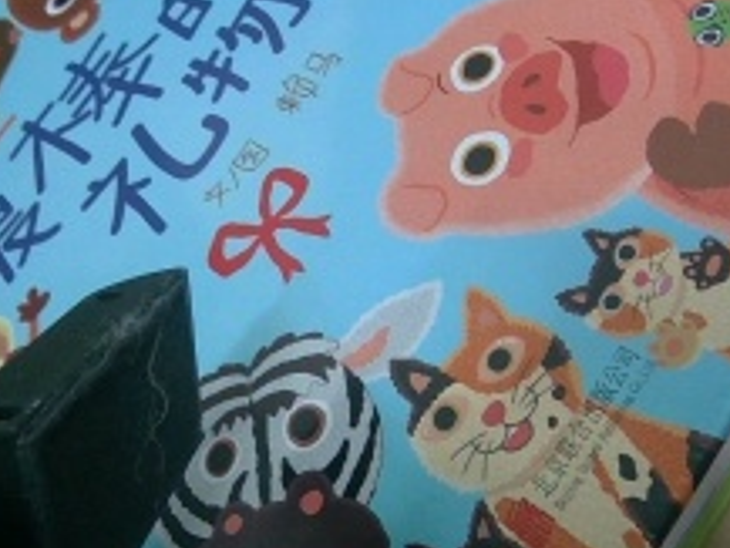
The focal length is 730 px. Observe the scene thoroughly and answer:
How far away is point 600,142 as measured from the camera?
0.101 m

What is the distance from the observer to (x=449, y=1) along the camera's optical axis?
5.24 inches

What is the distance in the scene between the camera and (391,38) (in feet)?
0.448

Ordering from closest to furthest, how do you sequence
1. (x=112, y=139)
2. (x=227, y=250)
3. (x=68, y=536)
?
1. (x=68, y=536)
2. (x=227, y=250)
3. (x=112, y=139)

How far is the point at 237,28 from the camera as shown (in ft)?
0.544

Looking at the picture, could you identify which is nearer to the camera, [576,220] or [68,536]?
[68,536]

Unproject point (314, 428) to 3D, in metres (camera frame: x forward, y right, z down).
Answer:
(0.102, -0.007, 0.022)

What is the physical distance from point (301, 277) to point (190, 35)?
83mm

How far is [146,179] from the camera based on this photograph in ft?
0.516

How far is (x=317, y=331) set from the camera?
11.0 centimetres

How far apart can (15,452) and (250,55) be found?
0.372ft

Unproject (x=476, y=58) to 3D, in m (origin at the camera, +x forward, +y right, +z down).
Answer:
(0.122, 0.019, -0.036)

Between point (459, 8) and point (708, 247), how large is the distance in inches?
2.61

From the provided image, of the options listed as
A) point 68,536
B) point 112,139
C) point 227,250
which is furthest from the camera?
point 112,139

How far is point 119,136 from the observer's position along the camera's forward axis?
0.169 m

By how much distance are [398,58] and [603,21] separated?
3.7cm

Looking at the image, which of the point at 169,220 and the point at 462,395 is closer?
the point at 462,395

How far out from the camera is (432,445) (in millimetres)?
94

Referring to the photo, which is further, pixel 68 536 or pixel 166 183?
pixel 166 183

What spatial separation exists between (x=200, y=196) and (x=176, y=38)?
0.165ft

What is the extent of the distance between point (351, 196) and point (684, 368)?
0.060 meters

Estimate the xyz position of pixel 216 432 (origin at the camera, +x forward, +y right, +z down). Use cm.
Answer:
(11.0, -2.2, 2.4)

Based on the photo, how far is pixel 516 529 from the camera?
0.279 feet
